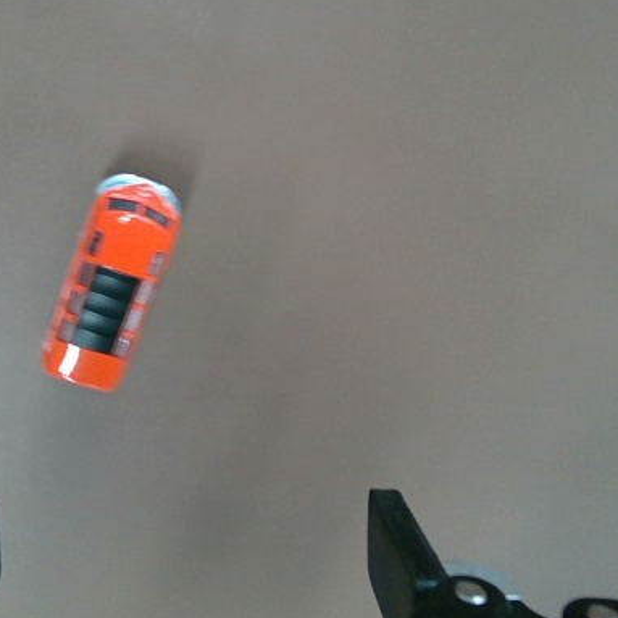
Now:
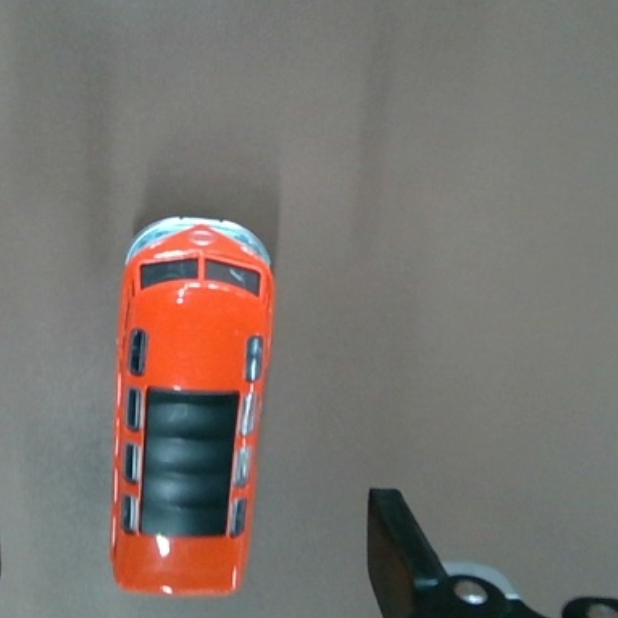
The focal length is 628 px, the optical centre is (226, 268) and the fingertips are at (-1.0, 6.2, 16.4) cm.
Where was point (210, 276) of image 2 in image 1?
[143, 214]
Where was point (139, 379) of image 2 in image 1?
[92, 258]
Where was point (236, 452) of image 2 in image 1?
[129, 311]
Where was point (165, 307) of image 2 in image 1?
[115, 223]
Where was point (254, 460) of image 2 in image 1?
[142, 319]
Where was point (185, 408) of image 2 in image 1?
[111, 280]
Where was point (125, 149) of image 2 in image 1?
[114, 125]
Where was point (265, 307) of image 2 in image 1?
[171, 237]
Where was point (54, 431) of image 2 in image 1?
[29, 273]
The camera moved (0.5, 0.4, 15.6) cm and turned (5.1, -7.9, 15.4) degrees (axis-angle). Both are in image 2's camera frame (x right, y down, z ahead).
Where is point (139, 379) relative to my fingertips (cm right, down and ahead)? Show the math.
In image 1: (92, 258)
Lens distortion: small
Corrected for the turn = (92, 258) rotated by (-5.1, 7.9, -15.4) degrees = (189, 337)
Shift in x = 189 − 139 = 50 px
Pixels from centre = 189 − 226 = -37 px
Depth = (focal length × move right − pixels from centre × move ahead) ÷ shift = (628 × 0.5 − (-37) × 15.6) ÷ 50 = (314 − (-577.2)) ÷ 50 = 891.2 ÷ 50 = 17.8 cm
Right of the camera = (x − centre x) × depth ÷ focal length = (139 − 226) × 17.8 ÷ 628 = -2.5 cm
Down from the camera = (y − centre y) × depth ÷ focal length = (379 − 268) × 17.8 ÷ 628 = 3.1 cm
Offset = (right, down, depth) − fingertips = (-2.5, 3.1, 17.8) − (-1.0, 6.2, 16.4) = (-1.5, -3.1, 1.4) cm
If I closed now, would that point be between the fingertips? no
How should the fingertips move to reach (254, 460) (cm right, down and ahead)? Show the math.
In image 1: (142, 319)
Lens distortion: small
Corrected for the turn = (142, 319) rotated by (-5.1, 7.9, -15.4) degrees = (252, 384)
Shift in y = 384 − 460 = -76 px
Pixels from centre = 384 − 268 = 116 px
Depth = (focal length × move down − pixels from centre × move ahead) ÷ shift = (628 × 0.4 − 116 × 15.6) ÷ (-76) = (251.2 − 1809.6) ÷ (-76) = -1558.4 ÷ (-76) = 20.5 cm
Right of the camera = (x − centre x) × depth ÷ focal length = (254 − 226) × 20.5 ÷ 628 = 0.9 cm
Down from the camera = (y − centre y) × depth ÷ focal length = (460 − 268) × 20.5 ÷ 628 = 6.3 cm
Offset = (right, down, depth) − fingertips = (0.9, 6.3, 20.5) − (-1.0, 6.2, 16.4) = (1.9, 0.1, 4.1) cm
If I closed now, would that point be between the fingertips? no
